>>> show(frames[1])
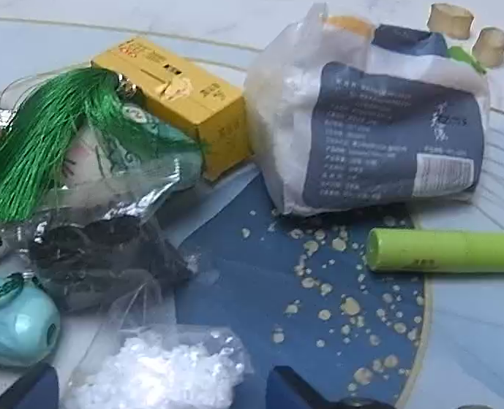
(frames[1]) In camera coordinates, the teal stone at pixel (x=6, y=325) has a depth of 0.16 meters.
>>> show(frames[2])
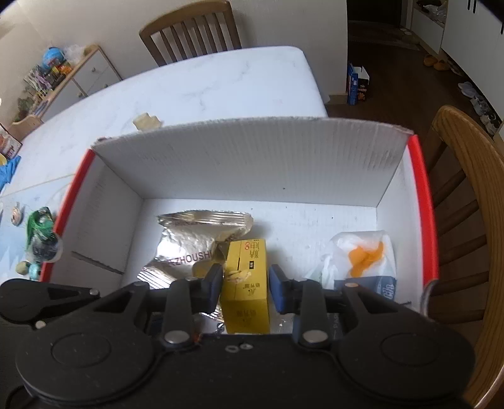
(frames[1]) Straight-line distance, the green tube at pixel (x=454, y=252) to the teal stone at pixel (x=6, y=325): 0.17 meters.
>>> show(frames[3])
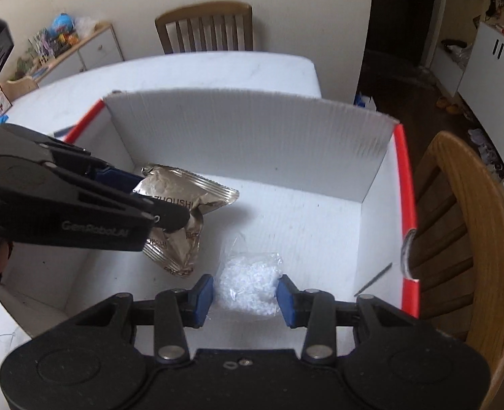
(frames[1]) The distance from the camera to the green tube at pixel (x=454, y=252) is 0.21 meters.
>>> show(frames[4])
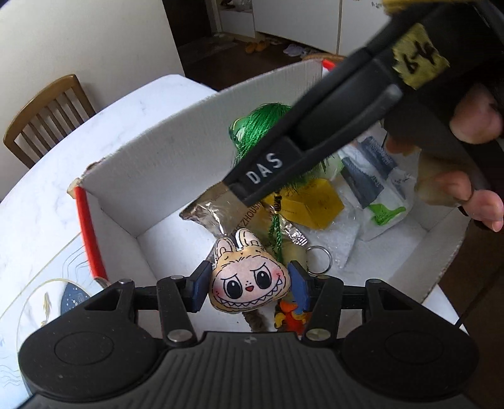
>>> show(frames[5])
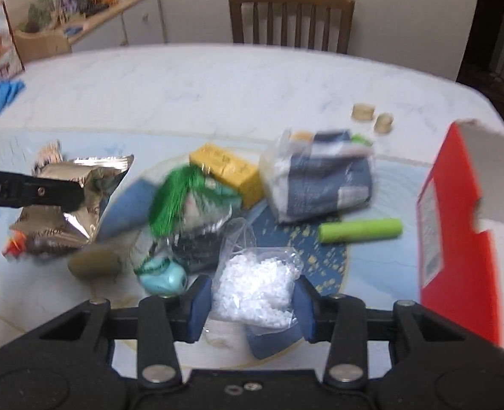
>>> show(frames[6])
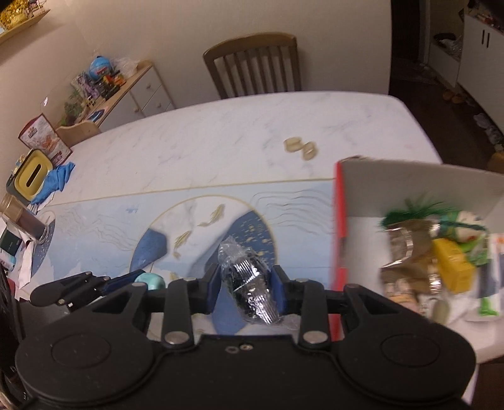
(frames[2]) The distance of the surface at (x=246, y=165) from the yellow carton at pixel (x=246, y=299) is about 0.11 meters.
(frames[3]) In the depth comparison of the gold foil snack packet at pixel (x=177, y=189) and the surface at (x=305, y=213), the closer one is the gold foil snack packet at pixel (x=177, y=189).
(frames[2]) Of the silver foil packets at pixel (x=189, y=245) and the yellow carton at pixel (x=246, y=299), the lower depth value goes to the yellow carton.
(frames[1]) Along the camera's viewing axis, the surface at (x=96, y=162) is 0.19 meters out.
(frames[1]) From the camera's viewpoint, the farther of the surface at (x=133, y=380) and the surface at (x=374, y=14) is the surface at (x=374, y=14).
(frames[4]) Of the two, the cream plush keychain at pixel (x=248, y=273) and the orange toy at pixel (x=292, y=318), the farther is the orange toy.
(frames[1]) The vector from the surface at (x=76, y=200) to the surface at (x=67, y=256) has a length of 0.02 meters.
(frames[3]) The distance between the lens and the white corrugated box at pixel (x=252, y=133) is 0.21 meters.
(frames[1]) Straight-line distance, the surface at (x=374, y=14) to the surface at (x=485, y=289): 0.21 meters.
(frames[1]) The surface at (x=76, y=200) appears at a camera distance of 0.17 meters.
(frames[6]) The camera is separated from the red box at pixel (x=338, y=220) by 0.20 meters.
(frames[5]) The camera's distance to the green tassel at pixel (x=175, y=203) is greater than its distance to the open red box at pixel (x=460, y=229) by 0.07 meters.
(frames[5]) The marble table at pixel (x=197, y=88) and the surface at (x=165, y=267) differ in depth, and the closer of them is the surface at (x=165, y=267).
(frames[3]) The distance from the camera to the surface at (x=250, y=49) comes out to 0.98 meters.
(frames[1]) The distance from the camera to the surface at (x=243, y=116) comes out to 0.23 meters.
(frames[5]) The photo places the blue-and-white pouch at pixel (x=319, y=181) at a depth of 0.28 meters.
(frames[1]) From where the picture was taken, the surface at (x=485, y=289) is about 0.22 meters away.
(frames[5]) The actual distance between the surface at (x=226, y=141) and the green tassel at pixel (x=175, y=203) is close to 0.15 meters.
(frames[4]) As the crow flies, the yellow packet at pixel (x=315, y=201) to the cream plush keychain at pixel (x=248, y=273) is 0.08 meters.
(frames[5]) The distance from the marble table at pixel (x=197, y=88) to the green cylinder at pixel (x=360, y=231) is 0.35 meters.
